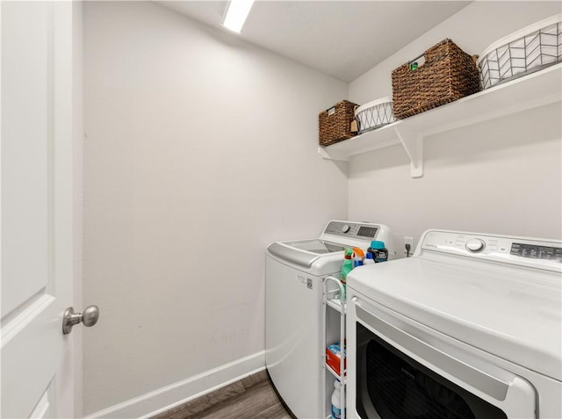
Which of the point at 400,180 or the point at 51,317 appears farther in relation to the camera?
the point at 400,180

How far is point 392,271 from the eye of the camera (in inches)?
35.8

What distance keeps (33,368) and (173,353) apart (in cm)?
114

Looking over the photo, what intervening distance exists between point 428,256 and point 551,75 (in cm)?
89

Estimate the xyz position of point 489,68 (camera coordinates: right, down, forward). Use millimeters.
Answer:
(978, -659, 1013)

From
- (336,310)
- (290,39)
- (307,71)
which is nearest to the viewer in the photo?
(336,310)

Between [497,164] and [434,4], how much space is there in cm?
102

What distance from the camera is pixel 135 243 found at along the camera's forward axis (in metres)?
1.25

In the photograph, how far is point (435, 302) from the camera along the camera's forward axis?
0.63 m

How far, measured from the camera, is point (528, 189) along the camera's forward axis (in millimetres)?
1109

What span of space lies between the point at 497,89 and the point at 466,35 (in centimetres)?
63

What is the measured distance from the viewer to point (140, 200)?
4.13 feet

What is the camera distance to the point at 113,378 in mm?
1193

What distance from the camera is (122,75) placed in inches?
47.9

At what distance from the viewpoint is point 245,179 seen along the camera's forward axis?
158cm

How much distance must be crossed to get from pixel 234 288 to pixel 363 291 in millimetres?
996

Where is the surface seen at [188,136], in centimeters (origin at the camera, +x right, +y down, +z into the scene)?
(-60, -47, 139)

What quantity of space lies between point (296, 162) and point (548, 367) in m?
1.61

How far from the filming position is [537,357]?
43 cm

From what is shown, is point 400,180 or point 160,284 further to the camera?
point 400,180

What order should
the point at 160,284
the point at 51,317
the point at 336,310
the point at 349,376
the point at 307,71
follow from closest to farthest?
the point at 51,317 → the point at 349,376 → the point at 336,310 → the point at 160,284 → the point at 307,71

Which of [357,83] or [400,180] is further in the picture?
[357,83]

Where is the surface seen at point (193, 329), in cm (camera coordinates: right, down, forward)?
(-57, 78, 140)
